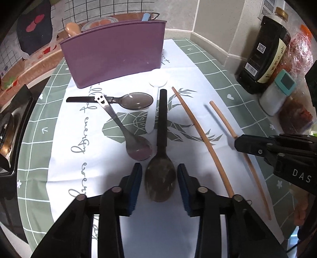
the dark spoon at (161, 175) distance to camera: 120 mm
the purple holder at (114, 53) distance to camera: 165 mm
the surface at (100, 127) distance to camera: 155 mm
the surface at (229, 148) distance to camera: 150 mm
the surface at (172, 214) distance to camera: 107 mm
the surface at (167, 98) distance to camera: 190 mm
